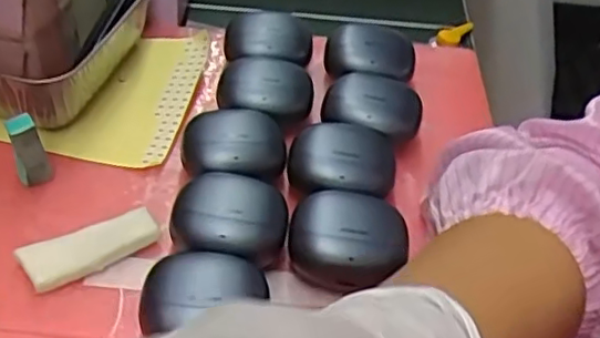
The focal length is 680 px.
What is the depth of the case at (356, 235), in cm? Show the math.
Opposite edges: (288, 243), (409, 243)
Real size: about 6.0 cm
Apparent size = 409 - 288 = 121 px
Depth = focal length * real size / apparent size = 680 * 6.0 / 121 = 33.7 cm
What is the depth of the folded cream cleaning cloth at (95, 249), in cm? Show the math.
Opposite edges: (24, 272), (159, 226)
Real size: about 7.1 cm
Apparent size = sqrt((159 - 24)^2 + (272 - 226)^2) = 143 px
Depth = focal length * real size / apparent size = 680 * 7.1 / 143 = 33.8 cm
